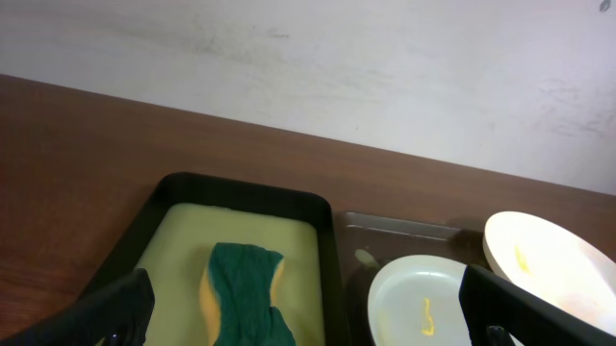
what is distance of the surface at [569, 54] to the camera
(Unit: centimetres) About 56.1 centimetres.
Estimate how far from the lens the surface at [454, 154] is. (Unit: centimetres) About 66.6 centimetres.
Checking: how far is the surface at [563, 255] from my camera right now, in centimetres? About 42.1 centimetres.
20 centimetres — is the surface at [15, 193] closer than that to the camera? No.
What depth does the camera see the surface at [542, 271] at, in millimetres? About 390 millimetres.
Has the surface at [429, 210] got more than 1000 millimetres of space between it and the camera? No.
